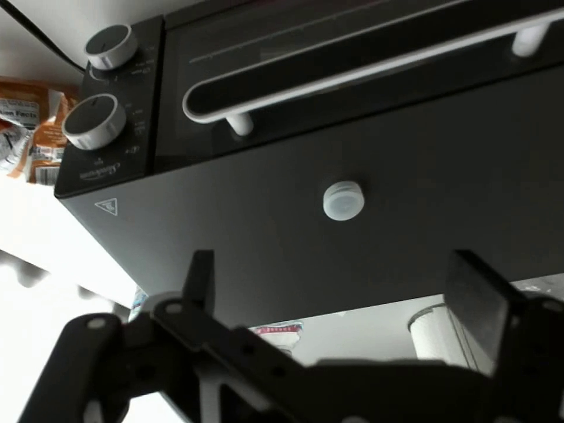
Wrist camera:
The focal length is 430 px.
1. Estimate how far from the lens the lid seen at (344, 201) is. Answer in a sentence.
The lid seen at (344, 201) appears at a camera distance of 28.0 cm.
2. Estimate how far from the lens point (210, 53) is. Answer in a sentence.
Point (210, 53) appears at a camera distance of 32.3 cm.
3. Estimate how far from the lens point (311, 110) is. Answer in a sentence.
Point (311, 110) appears at a camera distance of 26.2 cm.
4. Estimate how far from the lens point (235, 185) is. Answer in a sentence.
Point (235, 185) appears at a camera distance of 27.7 cm.
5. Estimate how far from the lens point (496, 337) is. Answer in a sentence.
Point (496, 337) appears at a camera distance of 13.2 cm.
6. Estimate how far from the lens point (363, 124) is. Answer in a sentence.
Point (363, 124) appears at a camera distance of 25.1 cm.
